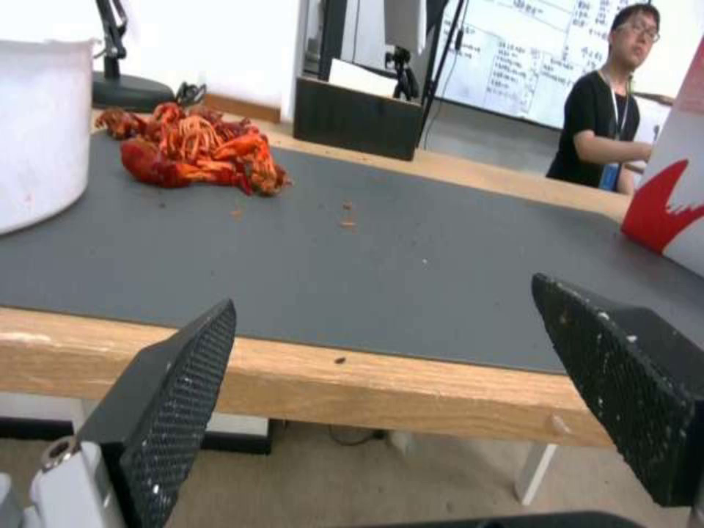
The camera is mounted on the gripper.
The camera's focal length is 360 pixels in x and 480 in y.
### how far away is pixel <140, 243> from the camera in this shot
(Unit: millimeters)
240 mm

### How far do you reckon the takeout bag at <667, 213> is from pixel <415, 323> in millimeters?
464 mm

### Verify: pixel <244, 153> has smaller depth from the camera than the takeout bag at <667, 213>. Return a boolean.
true

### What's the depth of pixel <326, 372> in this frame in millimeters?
179 mm

